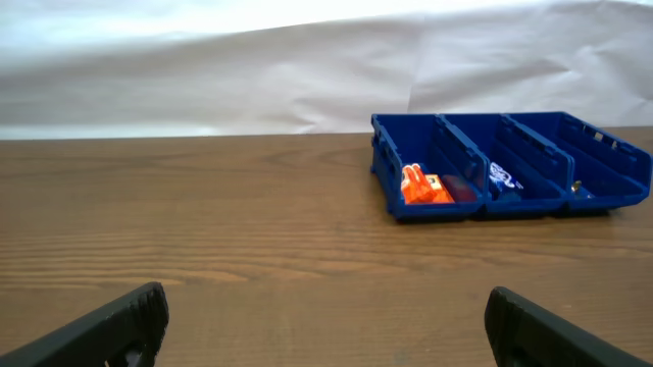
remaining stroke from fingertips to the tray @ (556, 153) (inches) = 11.8
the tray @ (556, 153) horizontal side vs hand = right
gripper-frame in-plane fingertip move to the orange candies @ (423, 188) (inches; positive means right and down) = [4.1, 4.1]
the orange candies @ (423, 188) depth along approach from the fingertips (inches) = 11.2
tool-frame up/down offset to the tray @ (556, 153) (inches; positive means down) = 2.4
